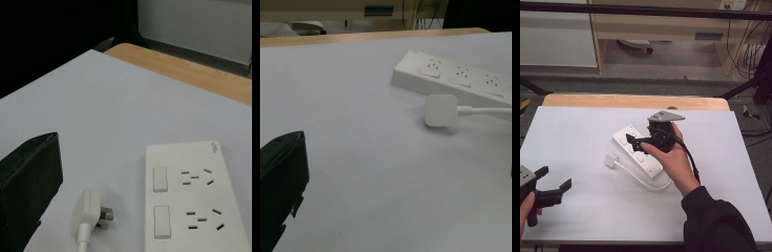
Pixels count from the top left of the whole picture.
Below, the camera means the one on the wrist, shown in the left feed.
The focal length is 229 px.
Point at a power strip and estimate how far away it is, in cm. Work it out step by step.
Position in the image: (194, 205)
Edge pixels: (146, 196), (234, 196)
Size in pixels = 234 - 146 = 88 px
True size ~ 8.3 cm
Depth = focal length * true size / size in pixels = 229 * 8.3 / 88 = 21.6 cm
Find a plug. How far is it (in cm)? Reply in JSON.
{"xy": [91, 210], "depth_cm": 20.7}
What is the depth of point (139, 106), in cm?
36.4
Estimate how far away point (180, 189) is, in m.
0.224
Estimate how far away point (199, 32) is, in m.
1.467
